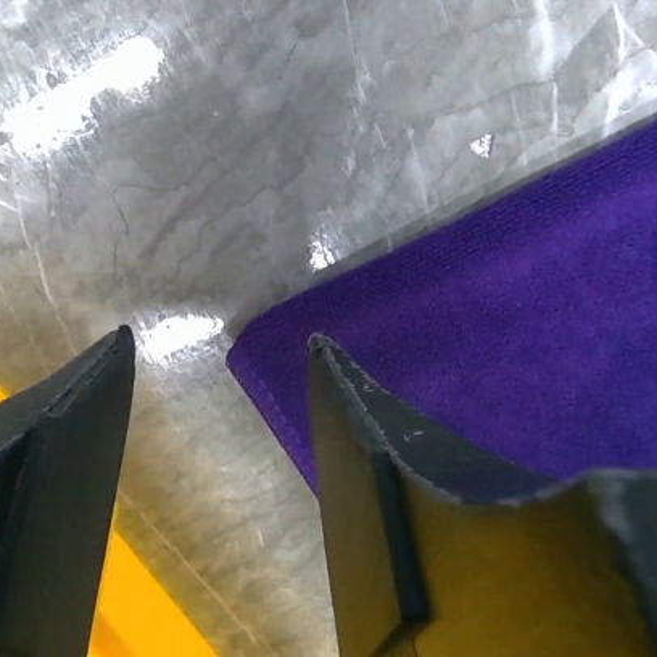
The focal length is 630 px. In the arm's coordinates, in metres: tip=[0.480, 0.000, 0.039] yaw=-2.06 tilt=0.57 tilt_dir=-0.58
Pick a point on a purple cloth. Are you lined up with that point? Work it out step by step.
Purple cloth: at (574, 326)
Spot straight below the gripper: (218, 311)
Error right in the picture: about 0.099 m
Error up in the picture: about -0.006 m
Picture right, in the arm's axes = (cos(yaw), sin(yaw)) = (cos(-2.06), sin(-2.06)) = (-0.470, -0.883)
Picture up, in the arm's axes = (-sin(yaw), cos(yaw)) = (0.883, -0.470)
Move = error right * picture right + error up * picture up = 0.099 * (-0.470, -0.883) + (-0.006) * (0.883, -0.470) = (-0.052, -0.085) m
New position = tip + move = (0.480, 0.000) + (-0.052, -0.085) = (0.428, -0.085) m
Distance to move = sqrt((-0.052)^2 + (-0.085)^2) = 0.100 m
Lined up (within 0.02 m)? 0.100 >= 0.02, so no
